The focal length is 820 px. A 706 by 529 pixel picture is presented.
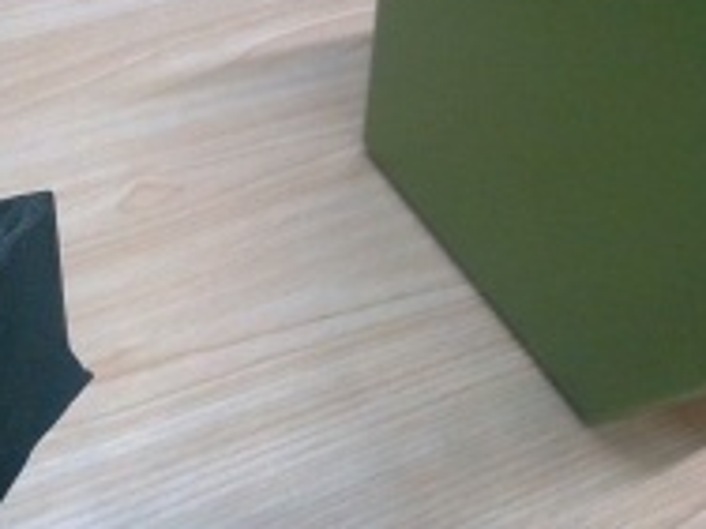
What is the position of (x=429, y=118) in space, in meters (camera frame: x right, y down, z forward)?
(0.021, -0.041, 0.227)

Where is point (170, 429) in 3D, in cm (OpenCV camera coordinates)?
(-4.5, 4.0, 20.1)

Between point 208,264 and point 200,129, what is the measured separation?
0.062m

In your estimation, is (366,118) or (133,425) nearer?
(133,425)

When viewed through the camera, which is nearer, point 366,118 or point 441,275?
point 441,275

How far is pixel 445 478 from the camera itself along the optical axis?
0.649 feet

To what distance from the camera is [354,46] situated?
0.316m

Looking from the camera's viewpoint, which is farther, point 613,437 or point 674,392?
point 613,437

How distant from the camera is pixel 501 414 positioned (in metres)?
0.210

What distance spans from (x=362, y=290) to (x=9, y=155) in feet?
0.411

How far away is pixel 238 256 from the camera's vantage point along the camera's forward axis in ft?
0.785

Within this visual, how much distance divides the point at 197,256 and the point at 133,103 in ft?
0.256

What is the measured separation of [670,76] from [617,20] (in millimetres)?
16

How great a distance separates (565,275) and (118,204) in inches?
5.36

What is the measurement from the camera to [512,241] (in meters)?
0.210

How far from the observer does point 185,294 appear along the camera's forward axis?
229mm

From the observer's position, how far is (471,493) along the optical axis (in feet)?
0.643

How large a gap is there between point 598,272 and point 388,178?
0.094 metres

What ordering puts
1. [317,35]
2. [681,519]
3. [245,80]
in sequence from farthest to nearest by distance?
[317,35]
[245,80]
[681,519]

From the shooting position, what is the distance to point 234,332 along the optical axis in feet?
0.725

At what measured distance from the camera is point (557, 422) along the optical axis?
0.690ft

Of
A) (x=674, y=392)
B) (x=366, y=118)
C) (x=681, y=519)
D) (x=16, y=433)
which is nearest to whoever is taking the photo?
(x=16, y=433)

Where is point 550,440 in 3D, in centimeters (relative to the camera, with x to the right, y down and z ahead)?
(4.9, 4.4, 20.6)
